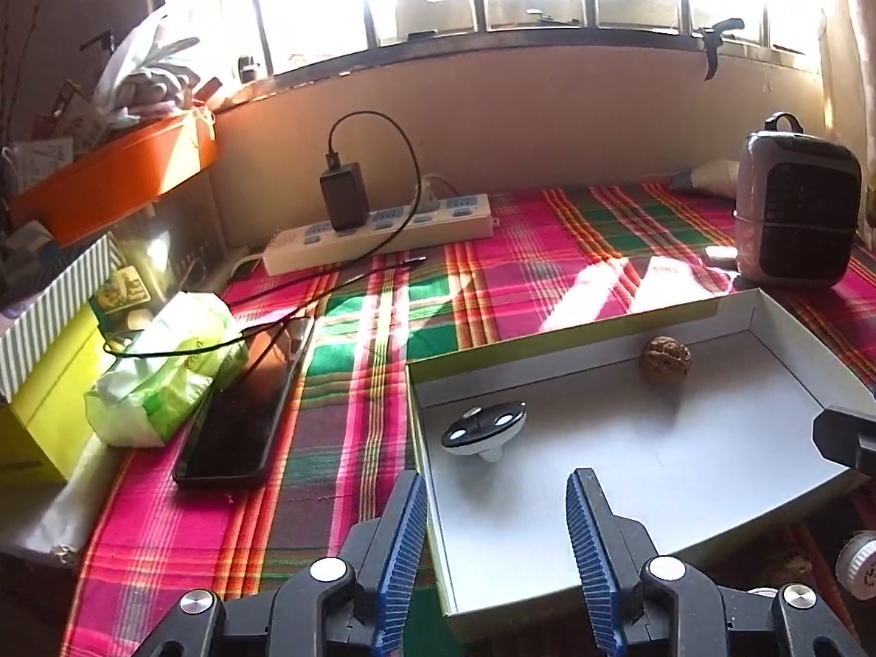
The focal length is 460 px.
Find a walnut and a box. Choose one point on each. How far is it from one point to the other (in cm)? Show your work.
Walnut: pixel (665, 362), depth ≈ 24.5 cm
Box: pixel (714, 459), depth ≈ 21.6 cm
Difference across the image ≈ 5.4 cm
Depth difference = 24.5 − 21.6 = 2.9 cm
Distance = √(difference across the image² + depth difference²) = √(5.4² + 2.9²) = 6.1 cm
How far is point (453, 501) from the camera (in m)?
0.214
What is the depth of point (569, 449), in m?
0.233
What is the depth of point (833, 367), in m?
0.215
